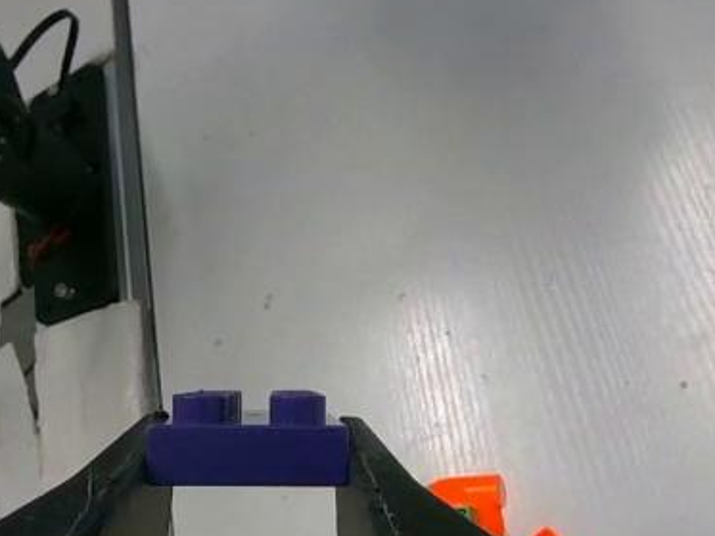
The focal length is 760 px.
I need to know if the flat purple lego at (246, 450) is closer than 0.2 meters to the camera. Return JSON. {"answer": true}
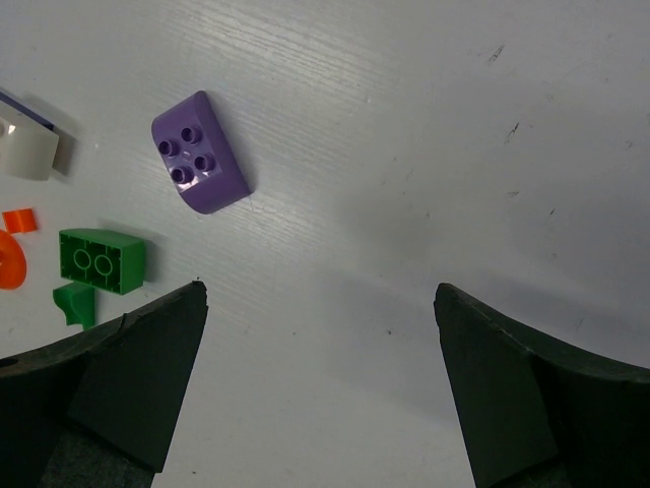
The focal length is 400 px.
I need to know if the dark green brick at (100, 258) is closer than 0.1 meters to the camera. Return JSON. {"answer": false}
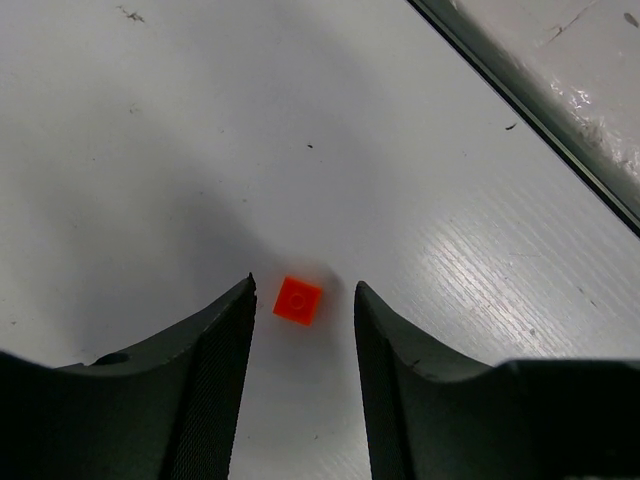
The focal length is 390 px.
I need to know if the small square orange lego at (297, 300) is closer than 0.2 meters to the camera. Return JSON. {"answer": true}
